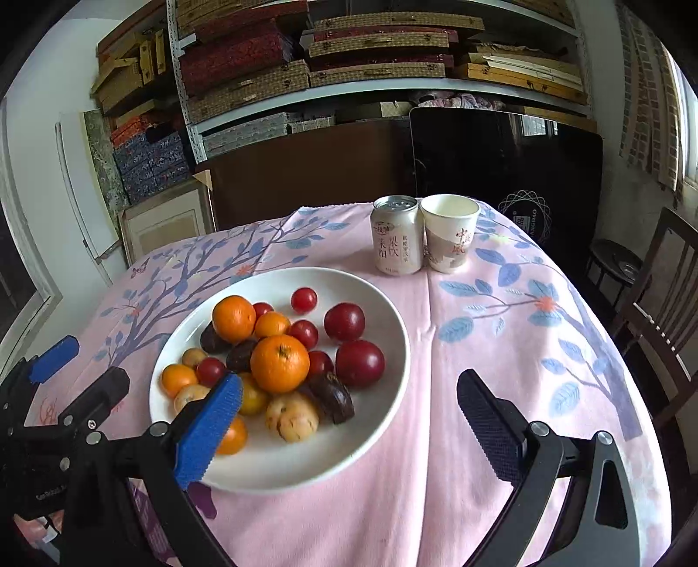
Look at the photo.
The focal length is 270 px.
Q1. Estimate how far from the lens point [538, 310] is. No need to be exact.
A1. 24 cm

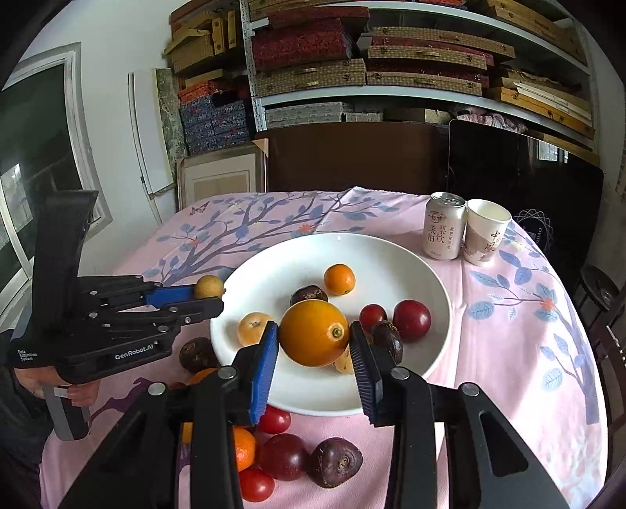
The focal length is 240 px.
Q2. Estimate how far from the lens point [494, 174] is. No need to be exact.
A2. 74 cm

